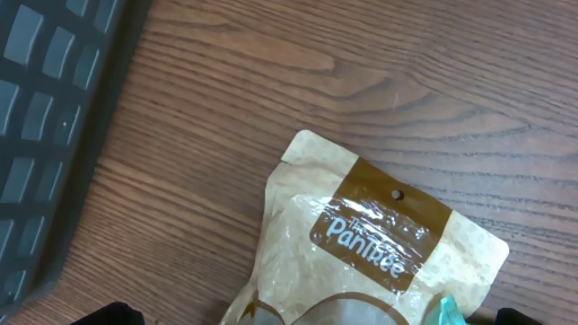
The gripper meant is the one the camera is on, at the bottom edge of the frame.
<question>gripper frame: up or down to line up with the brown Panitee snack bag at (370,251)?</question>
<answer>Down.</answer>
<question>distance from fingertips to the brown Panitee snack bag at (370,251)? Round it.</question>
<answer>13 centimetres.</answer>
